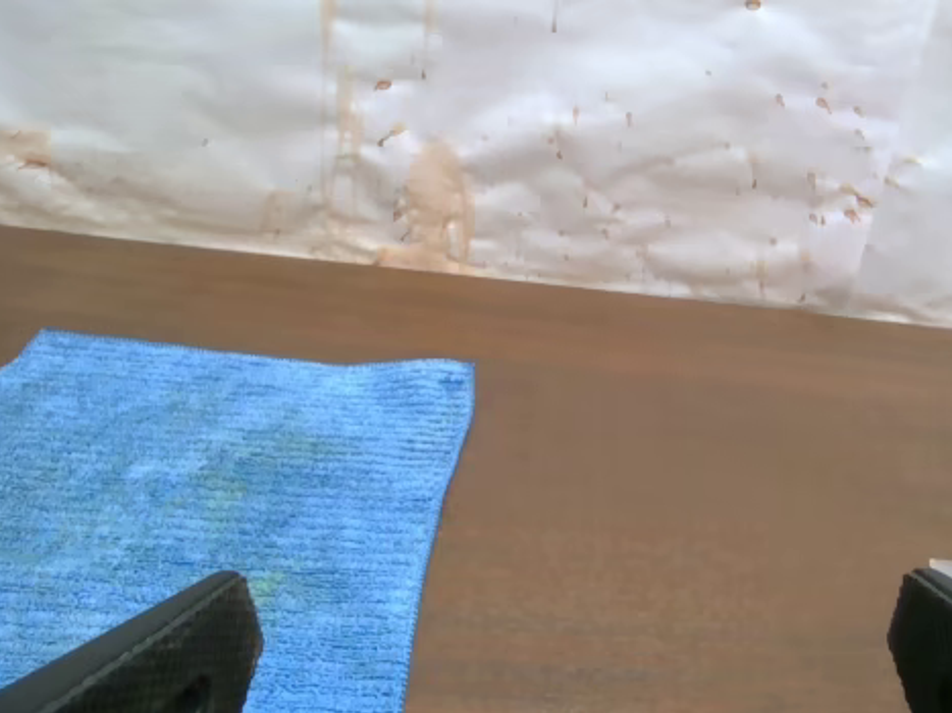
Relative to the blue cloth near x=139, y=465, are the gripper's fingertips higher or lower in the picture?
Lower
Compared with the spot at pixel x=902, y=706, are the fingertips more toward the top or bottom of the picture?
Top
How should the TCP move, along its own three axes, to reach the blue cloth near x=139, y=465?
Left 9.3 in, down 5.0 in and forward 8.0 in
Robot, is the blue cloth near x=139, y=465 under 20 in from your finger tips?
Yes
